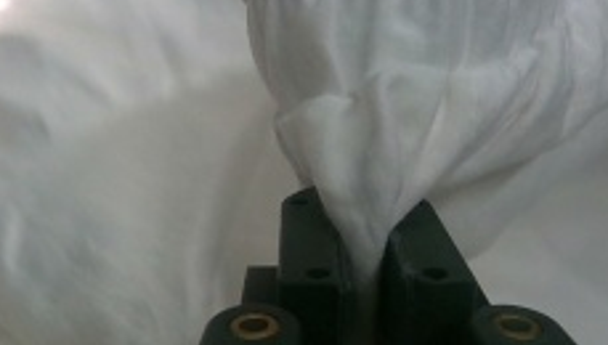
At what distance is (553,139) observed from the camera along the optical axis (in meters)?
0.127

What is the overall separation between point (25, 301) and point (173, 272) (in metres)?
0.065

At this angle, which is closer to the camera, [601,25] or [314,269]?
[314,269]

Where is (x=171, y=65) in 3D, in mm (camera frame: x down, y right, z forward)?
(-65, -81, 357)

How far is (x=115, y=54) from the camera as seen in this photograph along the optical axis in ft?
1.176

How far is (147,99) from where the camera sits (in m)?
0.337

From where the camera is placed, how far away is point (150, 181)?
0.295m

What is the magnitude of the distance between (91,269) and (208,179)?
0.239ft

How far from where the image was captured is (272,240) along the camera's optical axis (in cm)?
27.5

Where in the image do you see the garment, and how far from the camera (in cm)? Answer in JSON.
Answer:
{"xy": [426, 46], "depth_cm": 10.3}

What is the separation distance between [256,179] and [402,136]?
20.4cm

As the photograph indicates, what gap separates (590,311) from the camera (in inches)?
9.90

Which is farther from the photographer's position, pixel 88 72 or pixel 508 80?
pixel 88 72

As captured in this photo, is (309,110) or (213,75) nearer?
(309,110)

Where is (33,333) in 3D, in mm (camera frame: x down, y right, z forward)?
(68, -114, 236)

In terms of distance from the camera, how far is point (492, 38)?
0.111 meters

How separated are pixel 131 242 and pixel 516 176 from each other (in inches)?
7.58

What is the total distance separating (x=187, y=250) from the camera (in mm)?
265
